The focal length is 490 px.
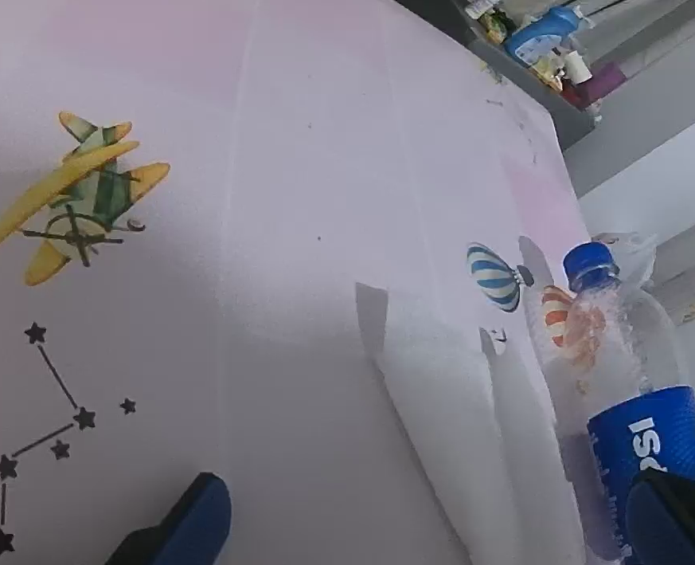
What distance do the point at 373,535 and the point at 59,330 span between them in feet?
0.382

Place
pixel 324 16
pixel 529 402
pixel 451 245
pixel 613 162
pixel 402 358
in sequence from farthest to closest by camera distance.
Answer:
1. pixel 613 162
2. pixel 324 16
3. pixel 451 245
4. pixel 529 402
5. pixel 402 358

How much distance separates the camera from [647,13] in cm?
122.4

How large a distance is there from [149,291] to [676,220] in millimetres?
1870

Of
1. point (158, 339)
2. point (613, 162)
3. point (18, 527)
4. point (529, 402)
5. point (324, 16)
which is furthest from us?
point (613, 162)

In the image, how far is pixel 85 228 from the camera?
0.143 meters

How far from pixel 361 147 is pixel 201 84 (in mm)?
93

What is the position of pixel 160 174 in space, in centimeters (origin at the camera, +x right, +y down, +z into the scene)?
(-7.0, -4.1, 17.1)

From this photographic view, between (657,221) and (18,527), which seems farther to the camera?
(657,221)

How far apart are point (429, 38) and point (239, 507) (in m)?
0.434

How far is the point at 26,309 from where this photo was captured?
0.119 meters

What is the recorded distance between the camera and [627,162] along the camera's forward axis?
50.73 inches

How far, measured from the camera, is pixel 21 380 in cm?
10.9

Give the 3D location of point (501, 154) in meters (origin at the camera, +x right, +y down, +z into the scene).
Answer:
(0.123, -0.107, 0.382)

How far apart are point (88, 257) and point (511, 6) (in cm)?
143.9

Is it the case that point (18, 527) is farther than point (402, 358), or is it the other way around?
point (402, 358)

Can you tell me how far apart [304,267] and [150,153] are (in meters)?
0.076

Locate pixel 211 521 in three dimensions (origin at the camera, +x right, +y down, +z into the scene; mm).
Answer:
(-35, 56, 107)

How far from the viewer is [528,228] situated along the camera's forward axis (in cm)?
34.1

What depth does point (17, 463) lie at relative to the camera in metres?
0.098

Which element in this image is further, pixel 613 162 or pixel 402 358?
pixel 613 162

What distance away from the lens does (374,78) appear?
0.316 m

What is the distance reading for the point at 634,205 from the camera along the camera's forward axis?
1440 mm
